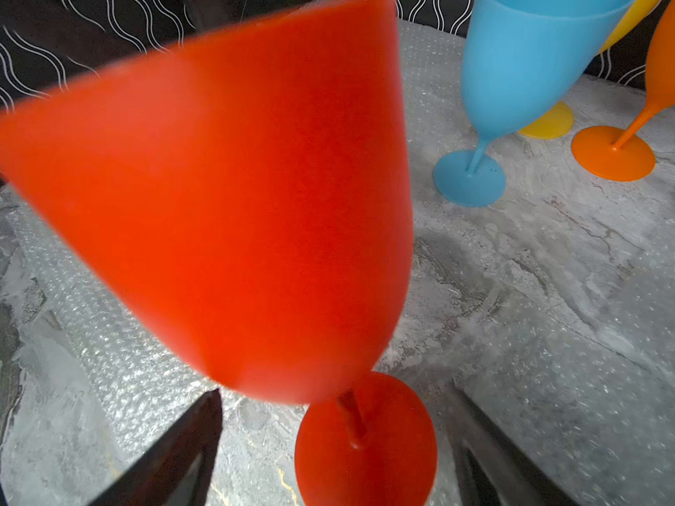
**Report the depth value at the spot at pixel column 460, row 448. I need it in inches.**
3.3 inches

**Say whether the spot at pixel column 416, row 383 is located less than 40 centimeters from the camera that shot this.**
Yes

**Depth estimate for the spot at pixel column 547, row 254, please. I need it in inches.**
10.5 inches

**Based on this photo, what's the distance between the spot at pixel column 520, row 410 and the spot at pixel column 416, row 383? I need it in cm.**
7.8 centimeters

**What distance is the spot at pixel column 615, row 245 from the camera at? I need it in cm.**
26.4 centimeters

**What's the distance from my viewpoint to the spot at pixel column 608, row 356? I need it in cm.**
22.3 centimeters

